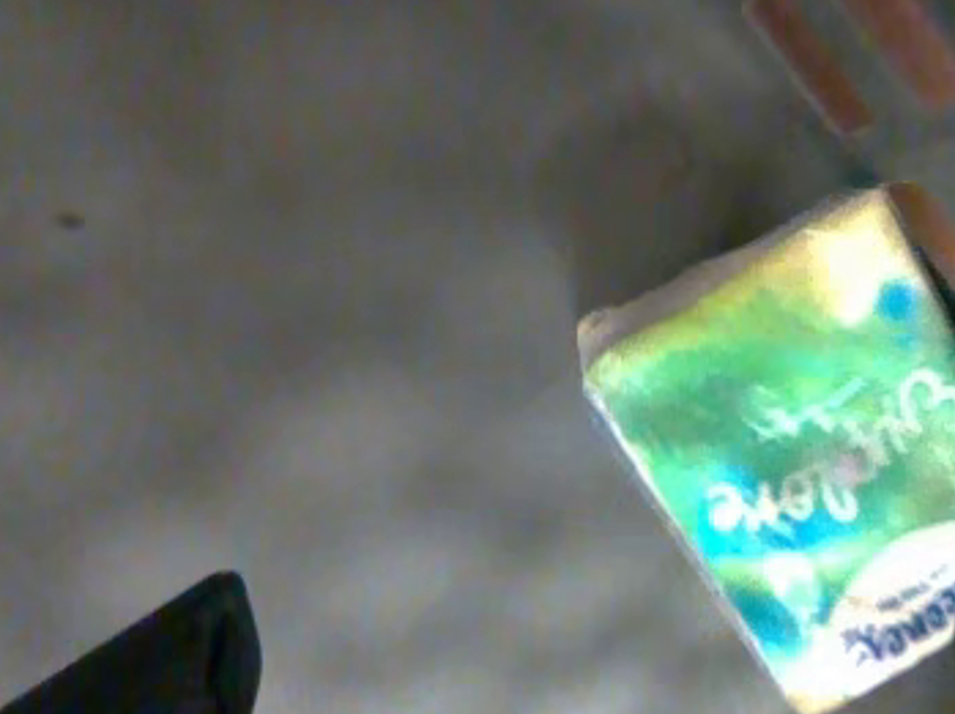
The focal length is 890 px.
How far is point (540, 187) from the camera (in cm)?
14.7
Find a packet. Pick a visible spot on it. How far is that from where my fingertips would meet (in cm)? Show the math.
Where the fingertips would meet: at (604, 617), depth ≈ 9.5 cm
Packet: at (783, 384), depth ≈ 12.9 cm
Ahead = object depth − fingertip depth = 12.9 − 9.5 = 3.4 cm
Right of the fingertips ≈ 2.6 cm
Down from the fingertips ≈ -2.2 cm
Distance = √(ahead² + right² + down²) = √(3.4² + 2.6² + (-2.2)²) = 4.8 cm
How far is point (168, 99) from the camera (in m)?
0.137
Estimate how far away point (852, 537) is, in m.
0.135
